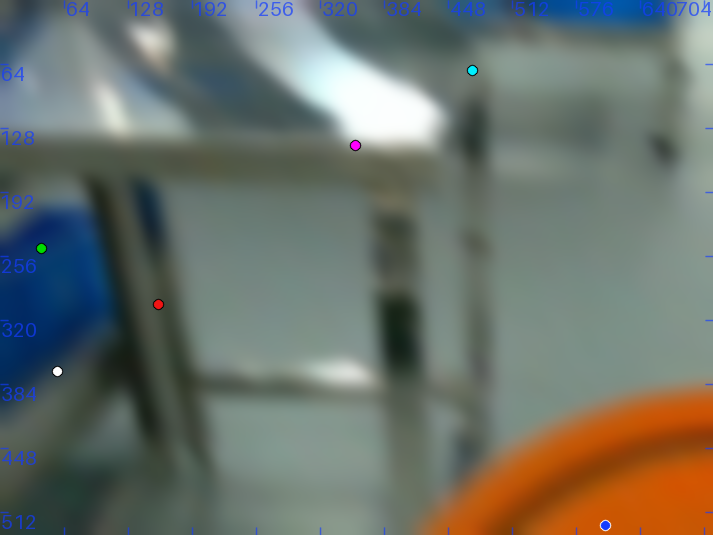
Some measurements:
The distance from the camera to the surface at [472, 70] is 1.1 meters.
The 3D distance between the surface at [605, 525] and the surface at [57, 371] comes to 1.7 meters.
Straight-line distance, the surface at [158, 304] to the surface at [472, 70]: 0.7 meters.
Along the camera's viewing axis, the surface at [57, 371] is 1.7 meters out.
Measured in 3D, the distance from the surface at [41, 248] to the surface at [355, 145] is 0.9 meters.
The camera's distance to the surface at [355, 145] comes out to 0.9 meters.
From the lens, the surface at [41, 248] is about 1.7 meters away.
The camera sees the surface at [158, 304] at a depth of 1.7 meters.
